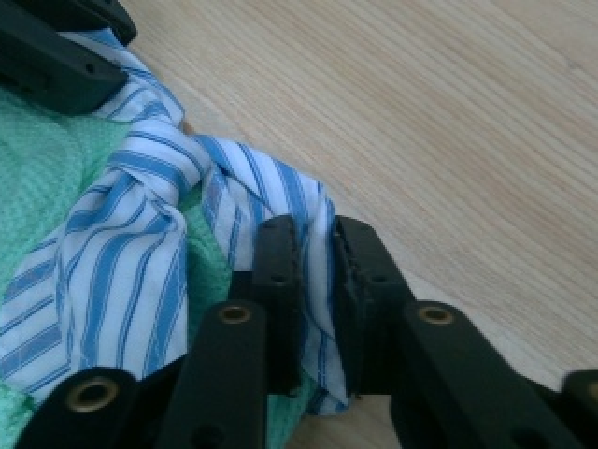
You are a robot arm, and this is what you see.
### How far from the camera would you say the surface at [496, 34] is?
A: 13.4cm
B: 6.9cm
A

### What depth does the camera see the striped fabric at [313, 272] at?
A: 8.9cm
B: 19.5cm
A

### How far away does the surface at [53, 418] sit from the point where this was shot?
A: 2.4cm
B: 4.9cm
B

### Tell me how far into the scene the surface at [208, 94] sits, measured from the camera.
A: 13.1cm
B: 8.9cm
A

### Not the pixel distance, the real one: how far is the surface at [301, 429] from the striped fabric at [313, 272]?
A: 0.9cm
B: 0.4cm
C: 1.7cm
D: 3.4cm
D

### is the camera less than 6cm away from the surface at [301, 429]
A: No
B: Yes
A

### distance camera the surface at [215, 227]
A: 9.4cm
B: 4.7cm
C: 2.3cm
A

